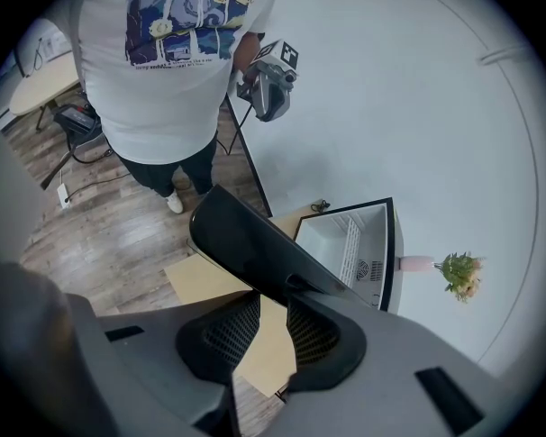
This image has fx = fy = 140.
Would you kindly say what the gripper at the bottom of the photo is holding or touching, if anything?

The gripper's fingers appear to be at the edge of a dark panel that looks like the open door of a box-shaped appliance.

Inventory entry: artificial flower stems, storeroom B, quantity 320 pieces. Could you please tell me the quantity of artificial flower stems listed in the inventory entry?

320 pieces

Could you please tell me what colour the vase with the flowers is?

The vase is pink.

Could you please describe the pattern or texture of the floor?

The floor has a wood-grain plank pattern.

depth of the spot at [298, 127]

36.0 in

Range to the black door at [253, 243]?

3.8 in

